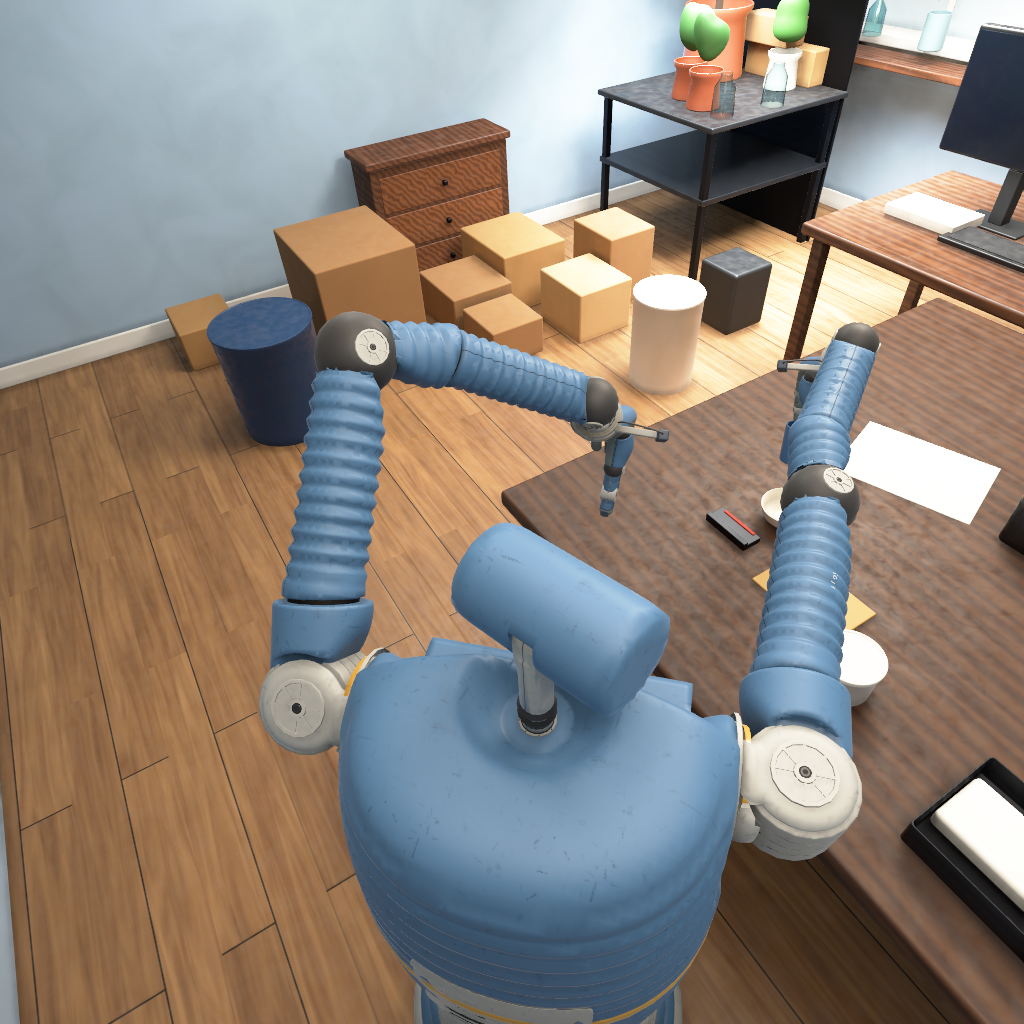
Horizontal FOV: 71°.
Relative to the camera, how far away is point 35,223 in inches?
134.54

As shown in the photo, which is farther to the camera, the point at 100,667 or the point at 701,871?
the point at 100,667

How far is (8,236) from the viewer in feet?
11.128

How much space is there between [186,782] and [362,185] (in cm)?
316.0

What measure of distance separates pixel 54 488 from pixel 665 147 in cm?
395.5

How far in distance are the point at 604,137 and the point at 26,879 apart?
449.9 centimetres

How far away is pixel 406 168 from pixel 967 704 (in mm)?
3629

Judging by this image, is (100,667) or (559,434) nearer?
(100,667)

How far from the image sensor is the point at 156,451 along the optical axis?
329.1cm

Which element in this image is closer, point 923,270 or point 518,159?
point 923,270

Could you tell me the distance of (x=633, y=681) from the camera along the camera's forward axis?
2.192 ft

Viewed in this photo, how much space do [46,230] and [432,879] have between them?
3.939 meters

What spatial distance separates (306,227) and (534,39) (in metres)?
1.885

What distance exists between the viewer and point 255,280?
4.121 m

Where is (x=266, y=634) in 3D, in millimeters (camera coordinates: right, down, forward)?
(-866, 432, 2508)

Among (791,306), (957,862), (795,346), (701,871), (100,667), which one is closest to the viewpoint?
(701,871)

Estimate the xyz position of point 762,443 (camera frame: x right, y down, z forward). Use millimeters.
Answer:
(697, -191, 1977)

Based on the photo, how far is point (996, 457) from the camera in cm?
189.0

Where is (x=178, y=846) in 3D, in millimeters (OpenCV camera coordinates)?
(-936, 939, 1995)

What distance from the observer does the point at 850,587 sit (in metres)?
1.603

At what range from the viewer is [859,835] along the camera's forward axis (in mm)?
1221

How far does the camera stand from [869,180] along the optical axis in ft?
15.089

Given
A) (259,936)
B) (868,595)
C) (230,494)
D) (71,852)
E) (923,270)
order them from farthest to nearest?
(230,494) > (923,270) > (71,852) > (259,936) > (868,595)
